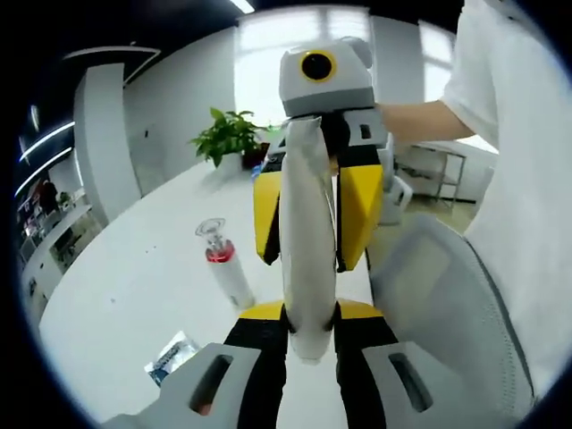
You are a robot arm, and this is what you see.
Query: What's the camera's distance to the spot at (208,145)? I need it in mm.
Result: about 814 mm
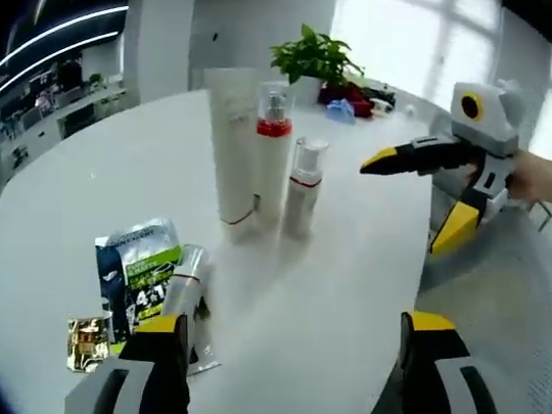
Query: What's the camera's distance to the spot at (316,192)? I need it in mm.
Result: about 228 mm
